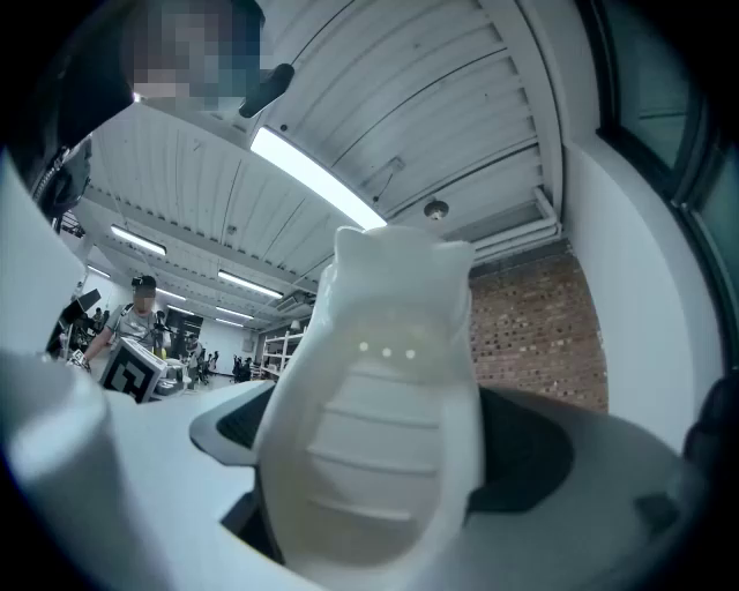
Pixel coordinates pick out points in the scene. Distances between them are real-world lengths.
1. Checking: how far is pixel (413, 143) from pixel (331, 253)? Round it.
1.7 meters.
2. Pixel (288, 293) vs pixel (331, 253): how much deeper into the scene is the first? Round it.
1.3 meters.
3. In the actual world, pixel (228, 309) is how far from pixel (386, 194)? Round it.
5.0 meters.
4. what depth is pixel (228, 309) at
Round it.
4.0 meters.
